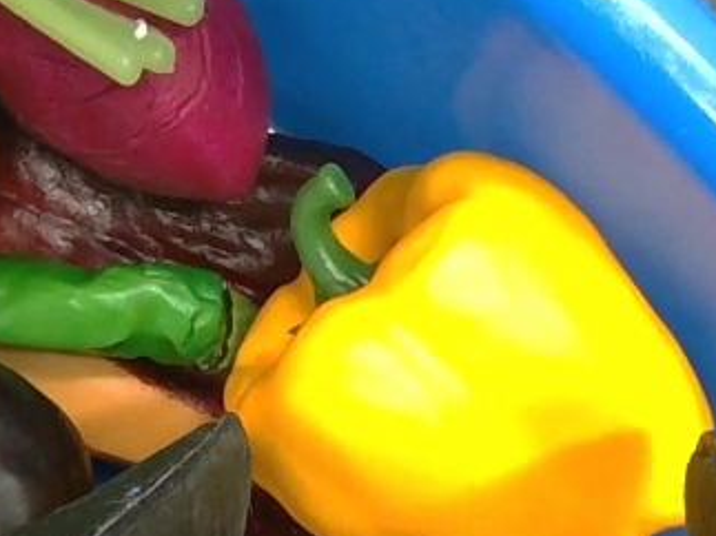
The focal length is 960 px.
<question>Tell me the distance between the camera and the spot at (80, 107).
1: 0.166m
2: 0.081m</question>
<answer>1</answer>
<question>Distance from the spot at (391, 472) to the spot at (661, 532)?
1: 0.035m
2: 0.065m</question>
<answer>2</answer>
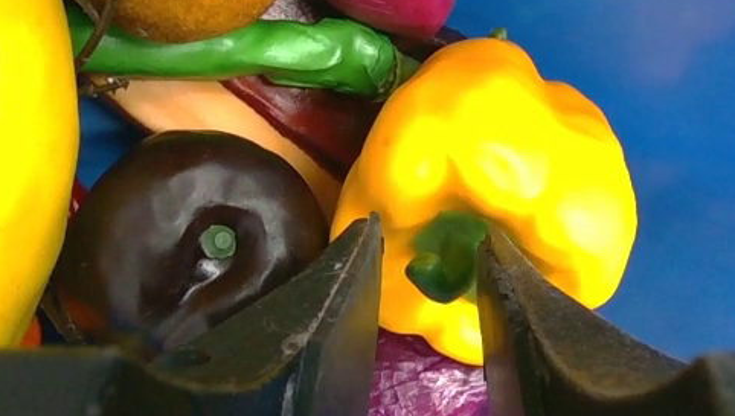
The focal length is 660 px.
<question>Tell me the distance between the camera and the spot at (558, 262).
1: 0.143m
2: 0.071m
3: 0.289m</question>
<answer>1</answer>
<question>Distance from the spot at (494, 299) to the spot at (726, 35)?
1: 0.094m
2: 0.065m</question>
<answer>1</answer>
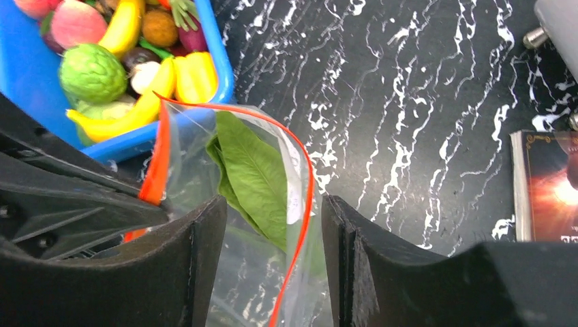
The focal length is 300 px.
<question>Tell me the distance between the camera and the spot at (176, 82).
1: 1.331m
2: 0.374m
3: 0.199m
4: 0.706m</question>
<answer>2</answer>
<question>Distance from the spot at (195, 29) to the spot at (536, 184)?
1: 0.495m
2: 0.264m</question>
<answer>1</answer>
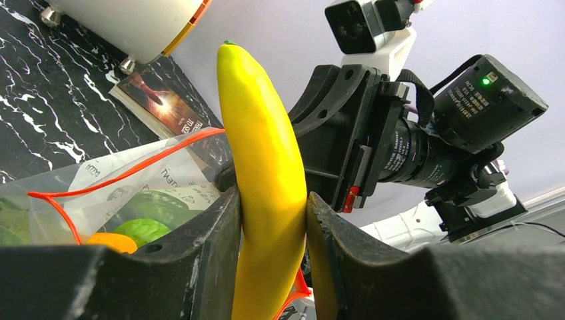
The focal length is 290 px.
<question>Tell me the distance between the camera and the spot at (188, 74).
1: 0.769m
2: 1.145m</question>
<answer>1</answer>
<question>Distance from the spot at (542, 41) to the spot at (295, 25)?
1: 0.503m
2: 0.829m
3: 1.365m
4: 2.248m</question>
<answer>1</answer>
